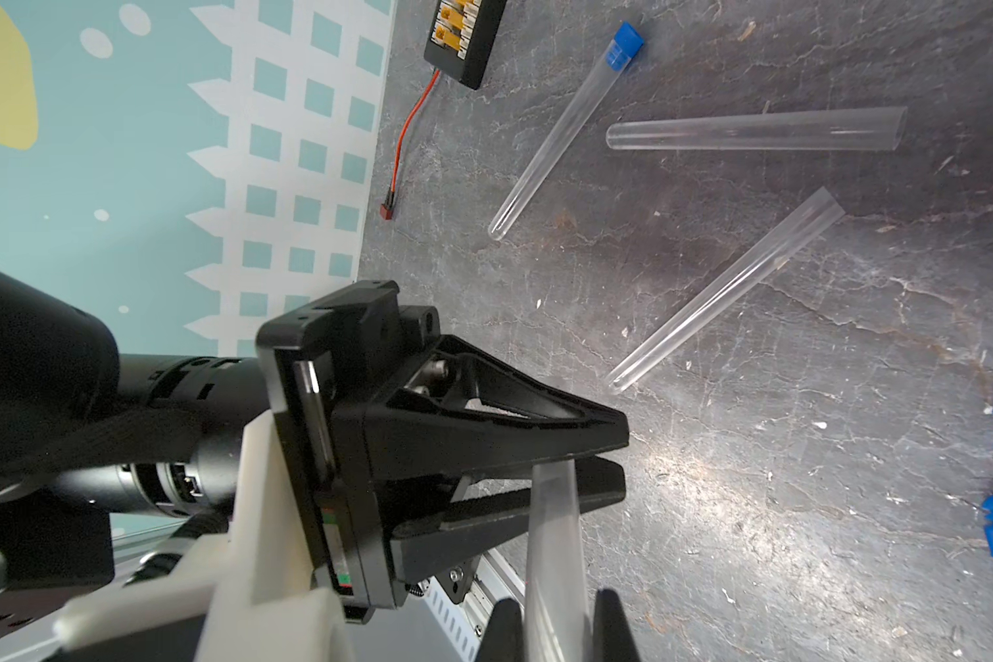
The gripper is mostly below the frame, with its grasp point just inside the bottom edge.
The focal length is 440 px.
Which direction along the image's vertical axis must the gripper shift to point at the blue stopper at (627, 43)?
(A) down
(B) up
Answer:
B
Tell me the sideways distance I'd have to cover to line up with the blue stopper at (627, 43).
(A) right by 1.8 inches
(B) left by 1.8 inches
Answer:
A
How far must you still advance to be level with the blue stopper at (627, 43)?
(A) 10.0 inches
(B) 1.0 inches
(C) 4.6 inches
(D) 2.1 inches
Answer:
A
